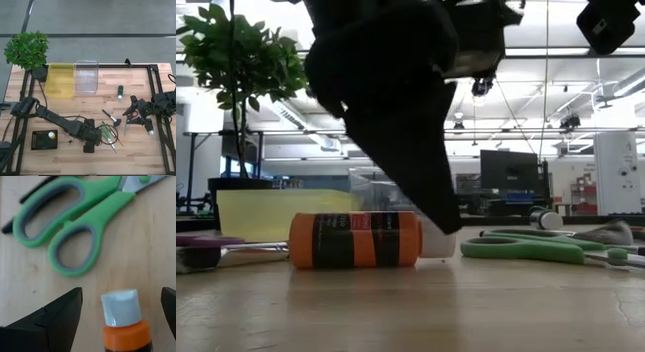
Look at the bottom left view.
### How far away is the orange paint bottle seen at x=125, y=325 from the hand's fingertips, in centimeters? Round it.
Estimated at 2cm.

